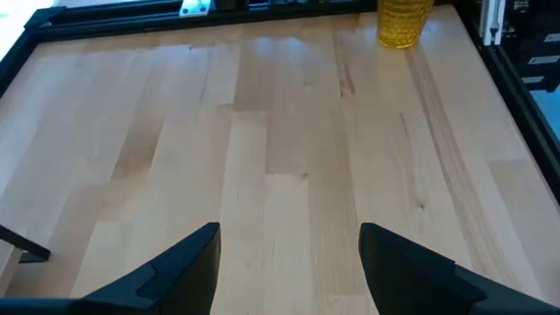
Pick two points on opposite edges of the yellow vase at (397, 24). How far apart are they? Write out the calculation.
Actual size ~ 6.0 cm
Edges: (378, 24), (424, 24)
Apparent size = 424 - 378 = 46 px
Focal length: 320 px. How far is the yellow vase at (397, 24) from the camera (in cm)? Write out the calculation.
Distance from the camera = focal length * actual size / apparent size = 320 * 6.0 / 46 = 41.7 cm
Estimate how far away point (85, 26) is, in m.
0.55
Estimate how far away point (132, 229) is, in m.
0.34
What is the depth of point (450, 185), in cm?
32.3
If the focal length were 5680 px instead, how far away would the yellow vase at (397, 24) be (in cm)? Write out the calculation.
Distance from the camera = focal length * actual size / apparent size = 5680 * 6.0 / 46 = 740.9 cm
